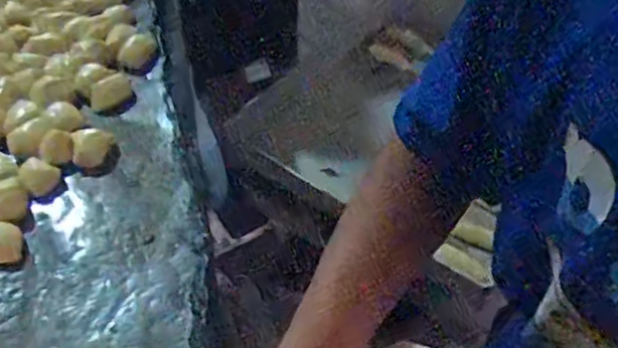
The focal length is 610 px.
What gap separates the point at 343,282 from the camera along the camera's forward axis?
41.8cm

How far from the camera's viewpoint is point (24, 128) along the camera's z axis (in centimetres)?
61.5

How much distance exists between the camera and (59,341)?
462mm

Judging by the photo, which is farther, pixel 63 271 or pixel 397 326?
pixel 63 271

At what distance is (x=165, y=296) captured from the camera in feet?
1.603

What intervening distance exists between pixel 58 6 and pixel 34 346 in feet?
1.411

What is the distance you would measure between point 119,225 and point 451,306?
0.301 m

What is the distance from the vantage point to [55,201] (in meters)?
0.556

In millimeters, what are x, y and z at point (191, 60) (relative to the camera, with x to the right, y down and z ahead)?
(-135, -131, 702)

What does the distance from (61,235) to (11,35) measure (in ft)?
0.981

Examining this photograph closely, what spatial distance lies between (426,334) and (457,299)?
3.0 centimetres

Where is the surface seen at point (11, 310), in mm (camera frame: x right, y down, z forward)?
(-232, 106, 477)

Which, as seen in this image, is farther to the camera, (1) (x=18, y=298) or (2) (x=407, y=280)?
(1) (x=18, y=298)

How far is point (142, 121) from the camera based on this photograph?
628 mm

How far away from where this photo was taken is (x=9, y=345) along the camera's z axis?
1.508ft

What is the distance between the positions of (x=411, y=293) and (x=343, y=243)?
6.0cm

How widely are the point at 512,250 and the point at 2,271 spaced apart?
15.70 inches

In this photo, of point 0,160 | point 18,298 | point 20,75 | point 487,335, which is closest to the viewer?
point 487,335

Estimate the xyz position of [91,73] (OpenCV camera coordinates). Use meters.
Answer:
(-0.234, -0.107, 0.653)

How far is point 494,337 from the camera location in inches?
14.98

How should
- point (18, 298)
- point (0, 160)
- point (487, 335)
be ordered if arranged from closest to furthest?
1. point (487, 335)
2. point (18, 298)
3. point (0, 160)

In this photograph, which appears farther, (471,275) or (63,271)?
(63,271)

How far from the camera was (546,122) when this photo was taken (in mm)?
386
